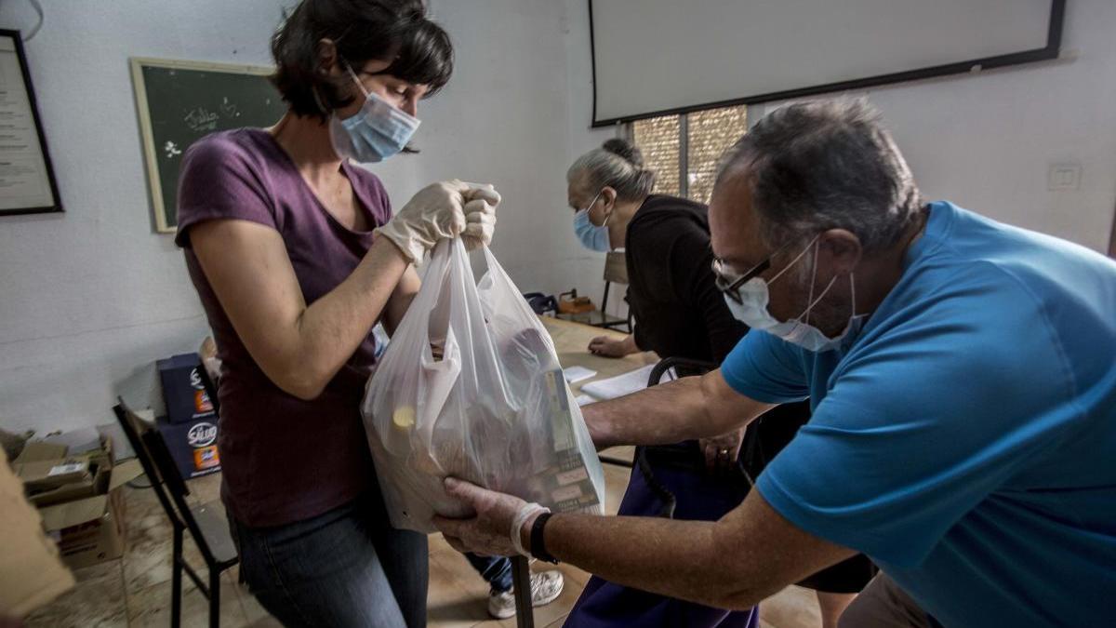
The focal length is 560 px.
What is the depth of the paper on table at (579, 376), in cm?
204.7
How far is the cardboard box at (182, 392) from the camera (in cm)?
270.7
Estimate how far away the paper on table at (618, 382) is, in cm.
182.4
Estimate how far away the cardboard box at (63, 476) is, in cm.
205.9
